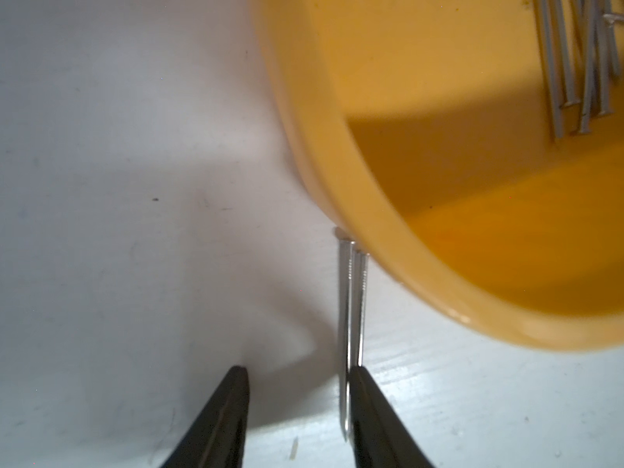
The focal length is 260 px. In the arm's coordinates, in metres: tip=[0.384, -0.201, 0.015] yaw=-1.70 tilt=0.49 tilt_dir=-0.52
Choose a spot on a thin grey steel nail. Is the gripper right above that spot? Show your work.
Thin grey steel nail: at (545, 26)
Spot straight below the gripper: (299, 370)
Offset right in the picture ≈ 0.103 m
Offset up in the picture ≈ 0.128 m
Picture right, in the arm's axes = (cos(yaw), sin(yaw)) = (cos(-1.70), sin(-1.70)) = (-0.129, -0.992)
Picture up, in the arm's axes = (-sin(yaw), cos(yaw)) = (0.992, -0.129)
Move = offset right × picture right + offset up × picture up = 0.103 × (-0.129, -0.992) + 0.128 × (0.992, -0.129) = (0.114, -0.119) m
Goal = tip + move = (0.384, -0.201) + (0.114, -0.119) = (0.498, -0.320) m
Distance to move = √(0.114² + (-0.119)²) = 0.165 m
Lined up (within 0.02 m)? 0.165 ≥ 0.02, so no
